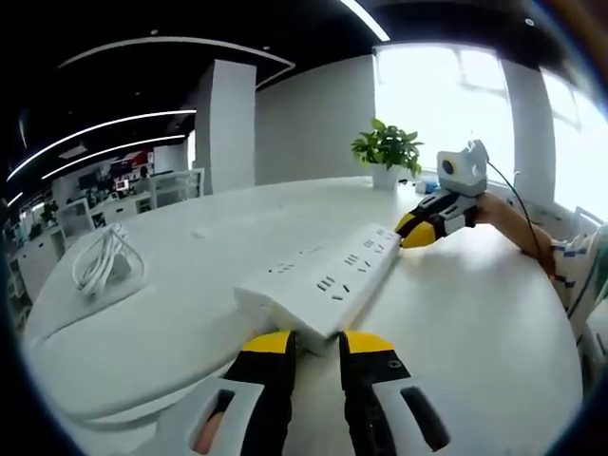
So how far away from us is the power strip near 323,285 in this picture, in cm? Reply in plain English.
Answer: Its depth is about 13.8 cm.
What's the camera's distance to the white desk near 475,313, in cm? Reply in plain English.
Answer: I'd say 13.7 cm.
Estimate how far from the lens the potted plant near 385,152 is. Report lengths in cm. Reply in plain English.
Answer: That's 83.6 cm.
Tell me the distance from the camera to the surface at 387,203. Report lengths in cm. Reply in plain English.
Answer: Estimated at 57.6 cm.
